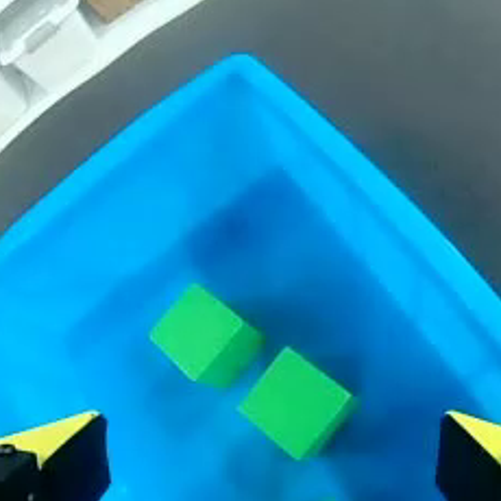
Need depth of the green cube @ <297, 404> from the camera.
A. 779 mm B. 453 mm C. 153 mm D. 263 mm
C
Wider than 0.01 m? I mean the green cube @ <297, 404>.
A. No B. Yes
B
